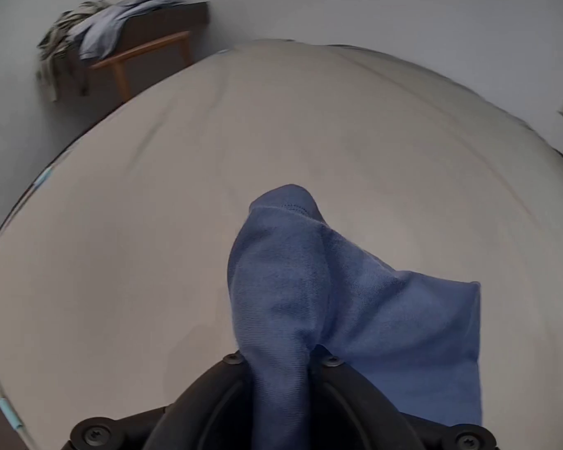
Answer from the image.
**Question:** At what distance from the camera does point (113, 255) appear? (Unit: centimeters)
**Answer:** 22.4

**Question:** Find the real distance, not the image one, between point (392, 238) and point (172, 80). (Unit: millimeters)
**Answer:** 714

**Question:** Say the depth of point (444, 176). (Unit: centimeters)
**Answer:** 31.7

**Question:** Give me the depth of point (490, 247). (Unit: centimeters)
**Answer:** 23.7

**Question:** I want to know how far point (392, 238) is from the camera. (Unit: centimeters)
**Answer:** 24.4

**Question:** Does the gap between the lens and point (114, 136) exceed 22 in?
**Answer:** No

